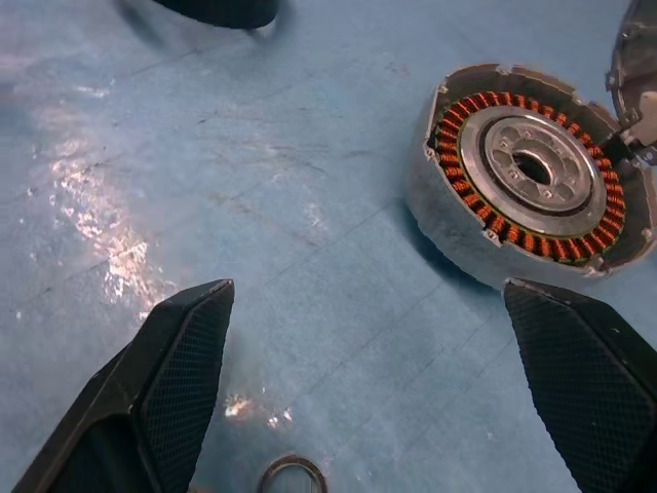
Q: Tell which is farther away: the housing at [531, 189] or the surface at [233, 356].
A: The housing at [531, 189].
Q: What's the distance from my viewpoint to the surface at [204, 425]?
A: 8.3cm.
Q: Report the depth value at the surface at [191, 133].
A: 16.1cm.
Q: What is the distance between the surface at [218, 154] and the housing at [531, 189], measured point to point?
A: 12.1cm.
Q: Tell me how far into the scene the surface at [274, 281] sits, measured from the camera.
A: 14.1cm.
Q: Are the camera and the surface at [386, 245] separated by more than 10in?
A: No.
